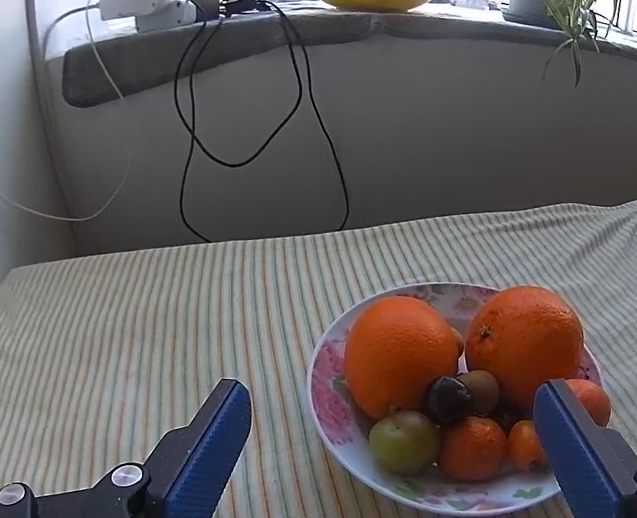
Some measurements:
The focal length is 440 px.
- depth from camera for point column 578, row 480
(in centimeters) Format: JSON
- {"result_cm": 7.1}
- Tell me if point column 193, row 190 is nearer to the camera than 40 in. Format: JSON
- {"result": true}
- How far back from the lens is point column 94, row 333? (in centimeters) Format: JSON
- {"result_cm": 32.1}
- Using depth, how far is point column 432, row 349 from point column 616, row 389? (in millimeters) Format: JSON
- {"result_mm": 149}
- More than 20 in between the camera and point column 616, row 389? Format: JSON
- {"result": false}
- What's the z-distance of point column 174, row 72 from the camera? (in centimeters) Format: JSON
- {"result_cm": 49.4}
